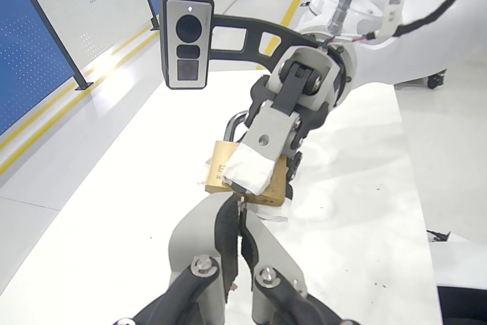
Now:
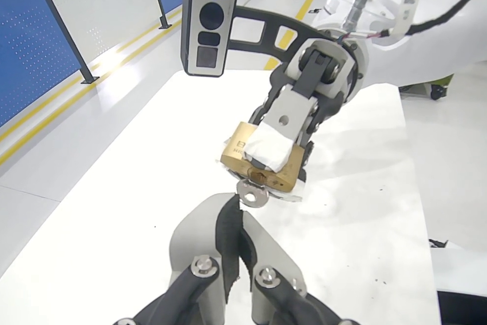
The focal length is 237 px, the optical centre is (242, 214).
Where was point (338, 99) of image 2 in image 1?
[322, 110]
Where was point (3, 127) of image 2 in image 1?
[0, 138]
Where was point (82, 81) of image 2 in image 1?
[76, 87]
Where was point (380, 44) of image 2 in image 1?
[369, 44]
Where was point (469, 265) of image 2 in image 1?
[472, 258]
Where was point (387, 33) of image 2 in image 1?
[373, 36]
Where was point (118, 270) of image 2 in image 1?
[116, 283]
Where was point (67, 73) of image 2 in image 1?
[60, 81]
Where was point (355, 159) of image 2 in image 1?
[351, 158]
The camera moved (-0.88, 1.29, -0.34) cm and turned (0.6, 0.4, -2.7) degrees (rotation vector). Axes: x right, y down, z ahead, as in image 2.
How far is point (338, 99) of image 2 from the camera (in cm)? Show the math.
Same point in image 1: (322, 110)
Lens distortion: small
Corrected for the turn = (322, 110) rotated by (-0.6, -0.4, 2.7) degrees = (325, 117)
Parallax in y = 117 - 99 = 18 px
Pixels from centre = 117 - 214 = -97 px
Depth = (focal length * move down - pixels from centre * move ahead) / parallax = (237 * 1.29 - (-97) * (-0.34)) / 18 = (305.73 - 32.98) / 18 = 272.75 / 18 = 15.2 cm
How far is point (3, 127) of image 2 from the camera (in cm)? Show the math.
Same point in image 1: (0, 138)
Lens distortion: too large to triangulate
Depth by eye ≈ 166.9 cm
